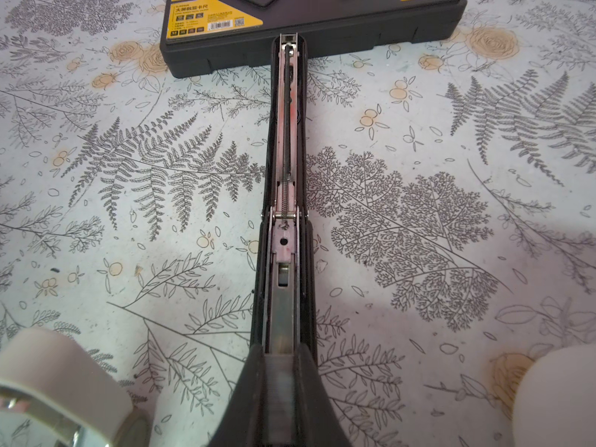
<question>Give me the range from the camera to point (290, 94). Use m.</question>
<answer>0.165 m.</answer>
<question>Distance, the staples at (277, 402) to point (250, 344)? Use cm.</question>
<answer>5.2 cm.</answer>
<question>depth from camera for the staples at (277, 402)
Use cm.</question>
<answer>8.2 cm.</answer>
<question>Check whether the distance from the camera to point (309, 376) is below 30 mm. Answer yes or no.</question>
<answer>No.</answer>
